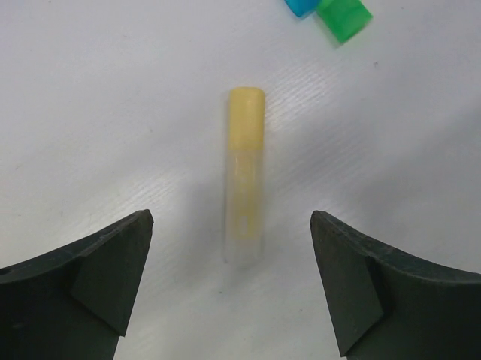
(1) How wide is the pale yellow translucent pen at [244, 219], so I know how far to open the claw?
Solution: about 2.4 cm
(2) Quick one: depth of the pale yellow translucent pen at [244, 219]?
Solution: about 19.6 cm
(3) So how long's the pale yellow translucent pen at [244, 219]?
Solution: about 12.1 cm
